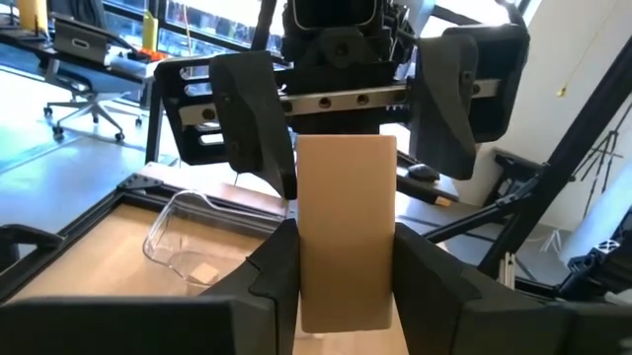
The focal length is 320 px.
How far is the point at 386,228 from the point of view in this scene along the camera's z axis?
0.305 ft

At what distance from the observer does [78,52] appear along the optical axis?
1.56 m

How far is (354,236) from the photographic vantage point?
9.3 centimetres

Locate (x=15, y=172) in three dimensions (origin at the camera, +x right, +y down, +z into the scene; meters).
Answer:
(-1.805, -0.050, 1.879)

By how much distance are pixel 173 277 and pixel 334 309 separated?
0.45 m

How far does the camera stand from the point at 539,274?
8.809ft

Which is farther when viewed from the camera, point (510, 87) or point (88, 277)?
point (88, 277)

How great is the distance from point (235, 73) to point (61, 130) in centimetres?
304.1

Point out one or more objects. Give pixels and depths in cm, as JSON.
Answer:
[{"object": "tan wooden block", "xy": [346, 232], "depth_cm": 9.2}]

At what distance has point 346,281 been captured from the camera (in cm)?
9.3

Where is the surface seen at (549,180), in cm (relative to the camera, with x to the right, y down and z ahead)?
(40.8, 0.1, 56.0)

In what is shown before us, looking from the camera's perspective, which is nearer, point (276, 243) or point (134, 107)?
point (276, 243)

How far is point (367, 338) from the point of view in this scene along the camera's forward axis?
0.48 metres

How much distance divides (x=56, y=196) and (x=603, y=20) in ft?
13.55

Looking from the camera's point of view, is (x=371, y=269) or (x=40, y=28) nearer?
(x=371, y=269)

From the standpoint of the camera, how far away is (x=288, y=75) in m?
0.17

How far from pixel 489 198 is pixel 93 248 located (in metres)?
3.65

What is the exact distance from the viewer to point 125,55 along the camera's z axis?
5.481 ft
